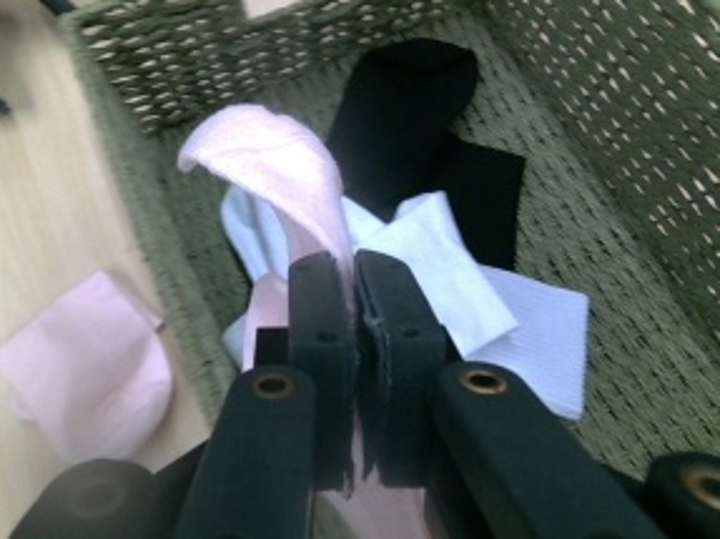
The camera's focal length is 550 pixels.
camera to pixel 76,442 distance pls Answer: It's roughly 27.7 cm from the lens.
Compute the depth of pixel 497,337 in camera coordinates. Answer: Looks like 27.8 cm.
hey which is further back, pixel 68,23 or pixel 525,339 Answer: Pixel 525,339.
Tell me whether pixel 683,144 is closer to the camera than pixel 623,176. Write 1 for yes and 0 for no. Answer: 1
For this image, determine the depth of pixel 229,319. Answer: Somewhere near 31.0 cm.
